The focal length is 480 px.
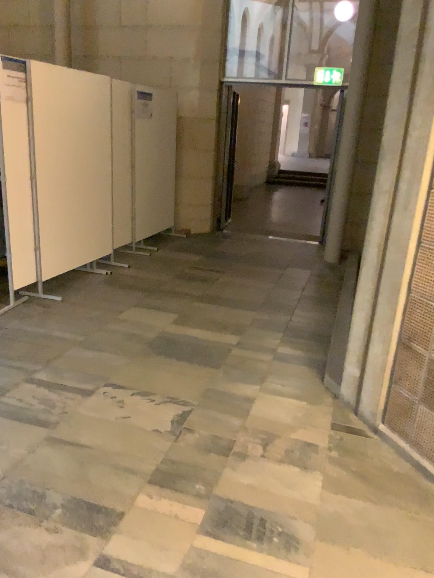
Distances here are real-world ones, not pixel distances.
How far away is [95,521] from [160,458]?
0.46 metres

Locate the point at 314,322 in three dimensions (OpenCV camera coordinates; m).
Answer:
(0.84, 0.34, 4.06)

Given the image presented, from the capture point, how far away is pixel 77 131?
436cm

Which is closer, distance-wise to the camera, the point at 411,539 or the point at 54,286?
the point at 411,539

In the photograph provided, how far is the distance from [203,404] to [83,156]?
2.86 m

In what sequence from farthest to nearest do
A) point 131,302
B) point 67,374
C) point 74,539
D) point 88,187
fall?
point 88,187, point 131,302, point 67,374, point 74,539

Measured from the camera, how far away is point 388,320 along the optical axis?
2.45m

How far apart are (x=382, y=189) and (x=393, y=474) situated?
1.39m

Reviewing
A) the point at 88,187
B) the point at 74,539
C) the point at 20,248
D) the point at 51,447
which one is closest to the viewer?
the point at 74,539

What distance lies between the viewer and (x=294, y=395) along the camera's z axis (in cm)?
294

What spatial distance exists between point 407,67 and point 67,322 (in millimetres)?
2894

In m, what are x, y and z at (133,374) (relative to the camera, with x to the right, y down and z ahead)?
(-0.53, 0.59, 3.04)

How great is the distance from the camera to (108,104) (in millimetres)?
4836

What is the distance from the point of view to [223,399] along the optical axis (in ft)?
9.31

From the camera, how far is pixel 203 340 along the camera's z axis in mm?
3584

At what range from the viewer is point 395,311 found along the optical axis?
241 cm

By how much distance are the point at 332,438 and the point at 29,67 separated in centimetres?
343

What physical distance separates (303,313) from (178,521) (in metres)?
2.59

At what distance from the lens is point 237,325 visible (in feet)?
12.9

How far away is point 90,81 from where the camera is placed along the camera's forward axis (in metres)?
4.45

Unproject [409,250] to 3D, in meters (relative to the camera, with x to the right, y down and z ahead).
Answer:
(0.93, -0.16, 2.30)

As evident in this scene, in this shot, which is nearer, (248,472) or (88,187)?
(248,472)

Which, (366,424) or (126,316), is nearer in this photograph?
(366,424)
